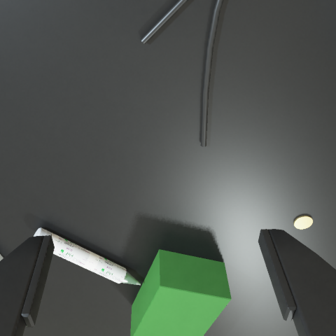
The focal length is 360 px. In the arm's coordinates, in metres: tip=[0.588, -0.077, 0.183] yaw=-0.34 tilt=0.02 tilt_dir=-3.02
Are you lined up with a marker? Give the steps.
Marker: at (88, 259)
Where the gripper would land: (153, 22)
Gap right in the image: about -0.077 m
Gap up in the image: about -0.243 m
Image right, in the arm's axes = (cos(yaw), sin(yaw)) = (cos(-0.34), sin(-0.34)) = (0.943, -0.333)
Image up, in the arm's axes = (-sin(yaw), cos(yaw)) = (0.333, 0.943)
Move = gap right * image right + gap up * image up = -0.077 * (0.943, -0.333) + (-0.243) * (0.333, 0.943) = (-0.154, -0.204) m
Goal = tip + move = (0.588, -0.077) + (-0.154, -0.204) = (0.434, -0.281) m
Distance to move = sqrt((-0.154)^2 + (-0.204)^2) = 0.256 m
Lined up (within 0.02 m)? 0.256 >= 0.02, so no
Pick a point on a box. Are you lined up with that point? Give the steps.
Box: at (180, 296)
Where the gripper would land: (153, 22)
Gap right in the image: about 0.021 m
Gap up in the image: about -0.264 m
Image right, in the arm's axes = (cos(yaw), sin(yaw)) = (cos(-0.34), sin(-0.34)) = (0.943, -0.333)
Image up, in the arm's axes = (-sin(yaw), cos(yaw)) = (0.333, 0.943)
Move = gap right * image right + gap up * image up = 0.021 * (0.943, -0.333) + (-0.264) * (0.333, 0.943) = (-0.068, -0.256) m
Goal = tip + move = (0.588, -0.077) + (-0.068, -0.256) = (0.520, -0.333) m
Distance to move = sqrt((-0.068)^2 + (-0.256)^2) = 0.265 m
Lined up (within 0.02 m)? 0.265 >= 0.02, so no
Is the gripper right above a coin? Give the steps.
Coin: at (303, 222)
Where the gripper would land: (153, 22)
Gap right in the image: about 0.151 m
Gap up in the image: about -0.205 m
Image right, in the arm's axes = (cos(yaw), sin(yaw)) = (cos(-0.34), sin(-0.34)) = (0.943, -0.333)
Image up, in the arm's axes = (-sin(yaw), cos(yaw)) = (0.333, 0.943)
Move = gap right * image right + gap up * image up = 0.151 * (0.943, -0.333) + (-0.205) * (0.333, 0.943) = (0.074, -0.244) m
Goal = tip + move = (0.588, -0.077) + (0.074, -0.244) = (0.662, -0.321) m
Distance to move = sqrt(0.074^2 + (-0.244)^2) = 0.255 m
Lined up (within 0.02 m)? 0.255 >= 0.02, so no
